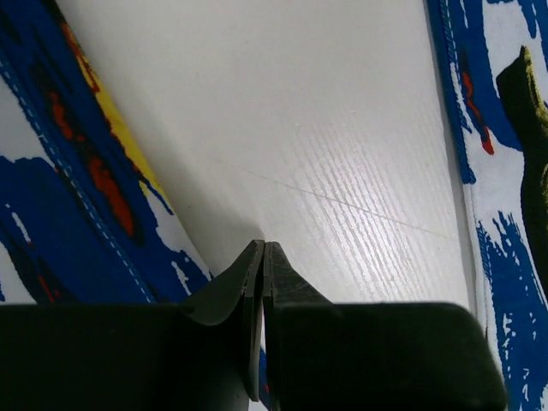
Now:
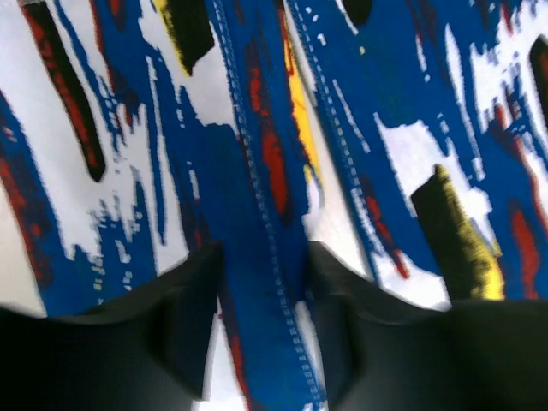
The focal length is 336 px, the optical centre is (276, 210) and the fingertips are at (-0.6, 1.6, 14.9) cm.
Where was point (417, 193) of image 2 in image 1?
[501, 75]
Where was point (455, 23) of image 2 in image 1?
out of view
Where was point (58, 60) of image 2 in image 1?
out of view
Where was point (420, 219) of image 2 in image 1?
[503, 102]
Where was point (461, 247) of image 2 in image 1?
[539, 125]
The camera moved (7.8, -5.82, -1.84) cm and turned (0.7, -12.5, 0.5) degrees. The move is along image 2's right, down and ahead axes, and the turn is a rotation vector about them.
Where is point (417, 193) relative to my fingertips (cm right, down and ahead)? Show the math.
Match in image 1: (501, 75)
Lens distortion: small
With the camera's turn undone = (501, 75) rotated by (-0.7, 12.5, -0.5) degrees = (624, 50)
Disparity in x = 624 − 417 = 207 px
Pixels from centre = 624 − 276 = 348 px
Depth = (focal length × move right − pixels from centre × move ahead) / disparity = (336 × 7.8 − 348 × (-1.84)) / 207 = (2620.8 − (-640.32)) / 207 = 3261.12 / 207 = 15.8 cm
Right of the camera = (x − centre x) × depth / focal length = (417 − 276) × 15.8 / 336 = 6.6 cm
Down from the camera = (y − centre y) × depth / focal length = (193 − 210) × 15.8 / 336 = -0.8 cm
From the fingertips = (right, down, depth) − fingertips = (6.6, -0.8, 15.8) − (-0.6, 1.6, 14.9) = (7.2, -2.4, 0.9) cm
Between the fingers? no
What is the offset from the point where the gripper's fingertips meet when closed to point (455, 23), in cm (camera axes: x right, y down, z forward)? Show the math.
Match in image 1: out of view, so can't triangulate
Depth by eye ≈ 13.7 cm
Right of the camera = (x − centre x) × depth / focal length = (455 − 276) × 13.7 / 336 = 7.3 cm
Down from the camera = (y − centre y) × depth / focal length = (23 − 210) × 13.7 / 336 = -7.6 cm
From the fingertips = (right, down, depth) − fingertips = (7.3, -7.6, 13.7) − (-0.6, 1.6, 14.9) = (7.9, -9.2, -1.2) cm
Between the fingers? no
